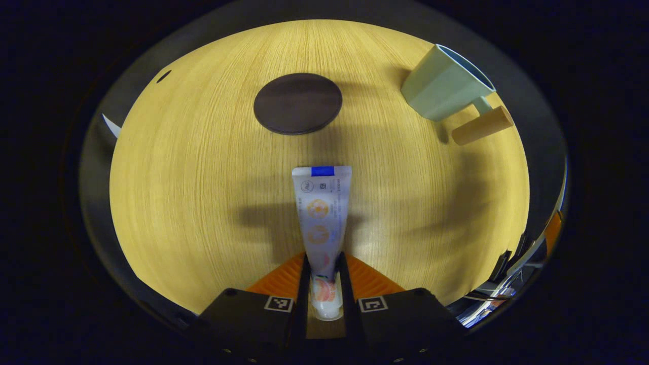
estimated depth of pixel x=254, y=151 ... 14.1 centimetres
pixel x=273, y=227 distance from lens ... 13.8 centimetres
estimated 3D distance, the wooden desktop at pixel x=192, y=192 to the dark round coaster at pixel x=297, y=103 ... 15.7 centimetres
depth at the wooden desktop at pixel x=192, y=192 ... 13.5 centimetres
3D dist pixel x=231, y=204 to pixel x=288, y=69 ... 19.0 centimetres
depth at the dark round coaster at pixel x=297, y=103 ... 14.3 centimetres
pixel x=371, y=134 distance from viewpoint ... 14.7 centimetres
